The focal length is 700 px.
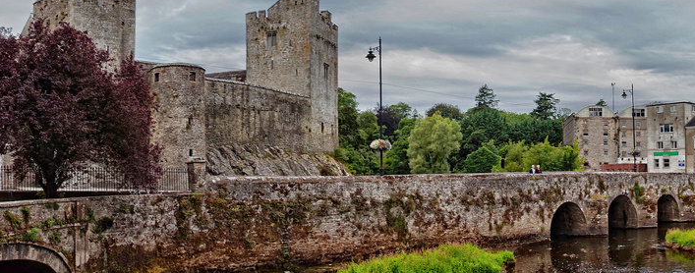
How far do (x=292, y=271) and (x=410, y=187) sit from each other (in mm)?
6361

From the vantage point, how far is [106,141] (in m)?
23.2

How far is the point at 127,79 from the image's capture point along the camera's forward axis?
24.5m

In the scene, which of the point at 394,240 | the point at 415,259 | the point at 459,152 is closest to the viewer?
the point at 415,259

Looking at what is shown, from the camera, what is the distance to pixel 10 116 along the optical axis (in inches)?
837

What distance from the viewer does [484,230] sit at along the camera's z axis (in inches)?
1164

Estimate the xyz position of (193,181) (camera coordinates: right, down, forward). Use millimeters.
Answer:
(-4916, 1419, 23623)

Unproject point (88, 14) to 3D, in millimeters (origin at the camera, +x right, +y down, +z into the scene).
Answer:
(-14621, -7051, 41859)

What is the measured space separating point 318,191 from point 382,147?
9.34 m

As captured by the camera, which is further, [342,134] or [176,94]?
[342,134]

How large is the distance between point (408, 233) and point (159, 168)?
30.7 ft

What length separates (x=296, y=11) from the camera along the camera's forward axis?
5498cm

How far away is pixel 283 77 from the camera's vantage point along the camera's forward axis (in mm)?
55588

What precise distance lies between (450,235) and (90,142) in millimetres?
13787

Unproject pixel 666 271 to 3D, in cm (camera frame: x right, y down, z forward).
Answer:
(1148, 491, 2445)

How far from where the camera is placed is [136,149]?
23.3 m

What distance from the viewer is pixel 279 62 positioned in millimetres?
55907

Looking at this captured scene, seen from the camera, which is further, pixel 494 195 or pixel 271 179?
pixel 494 195

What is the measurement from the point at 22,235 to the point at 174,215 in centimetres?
476

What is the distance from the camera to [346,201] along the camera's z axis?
25.8 meters

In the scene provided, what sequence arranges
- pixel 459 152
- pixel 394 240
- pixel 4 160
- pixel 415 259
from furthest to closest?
pixel 459 152 > pixel 4 160 > pixel 394 240 > pixel 415 259

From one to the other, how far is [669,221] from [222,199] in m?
29.1

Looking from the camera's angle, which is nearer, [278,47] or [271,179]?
[271,179]
